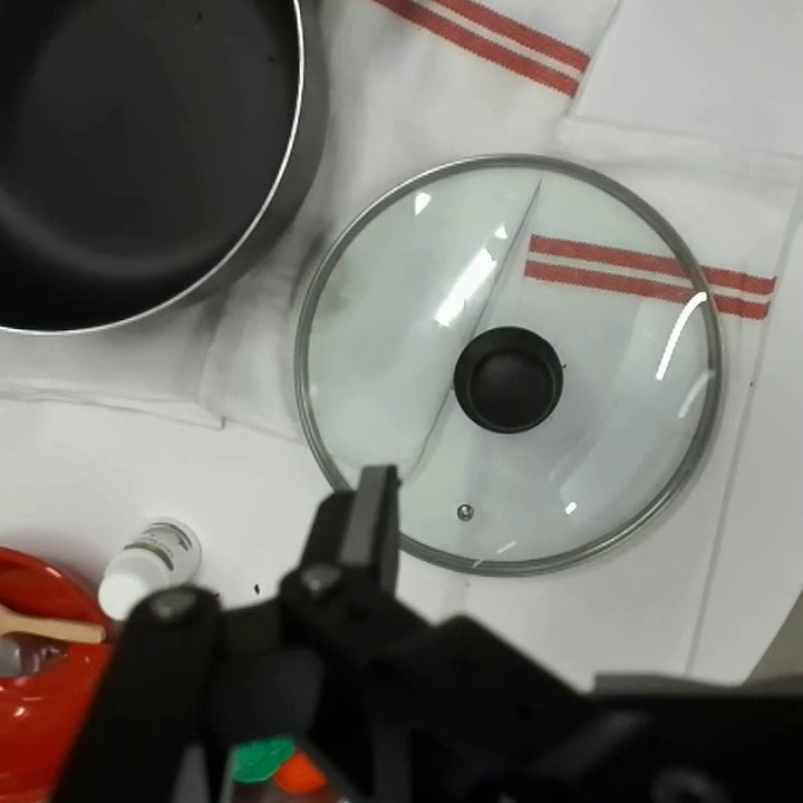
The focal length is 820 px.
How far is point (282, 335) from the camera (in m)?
0.485
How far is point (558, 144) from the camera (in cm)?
45.9
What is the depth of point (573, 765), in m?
0.076
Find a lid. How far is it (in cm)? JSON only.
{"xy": [509, 378], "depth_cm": 44.0}
